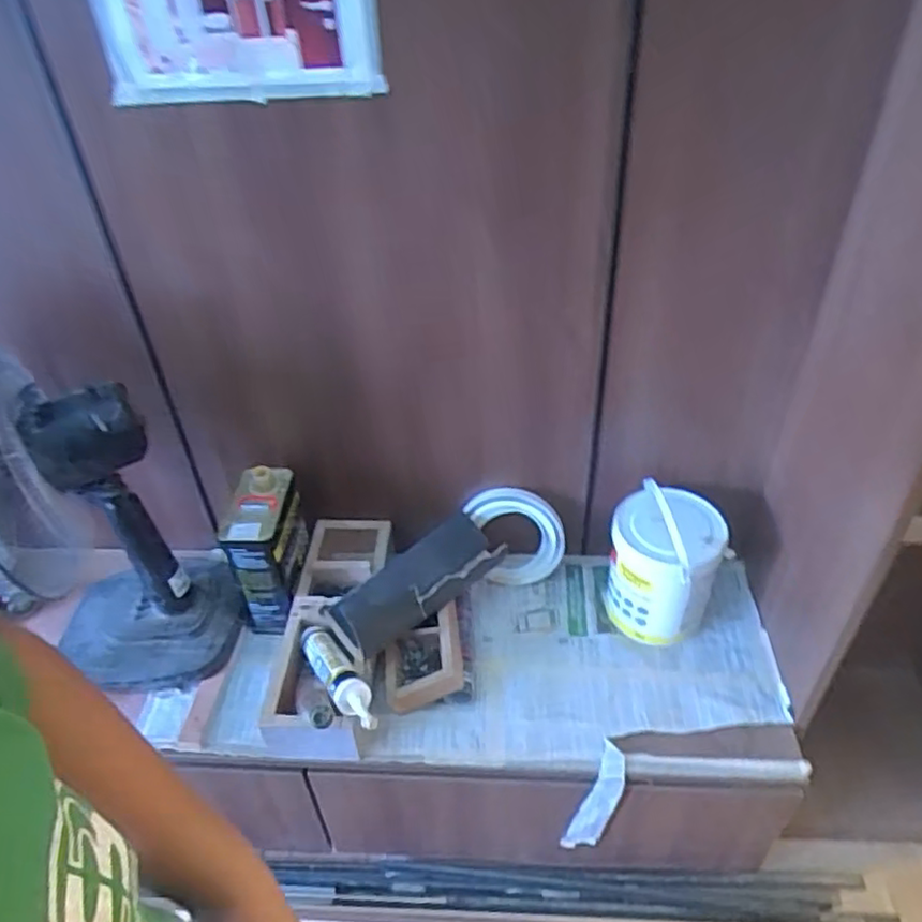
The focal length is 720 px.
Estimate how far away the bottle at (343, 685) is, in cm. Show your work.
Edge pixels: (304, 630), (376, 727)
True span ≈ 17.6 cm
Span in the image = √((376 − 304)² + (727 − 630)²) = 121 px
Depth = focal length × true span / span in the image = 720 × 17.6 / 121 = 104.7 cm
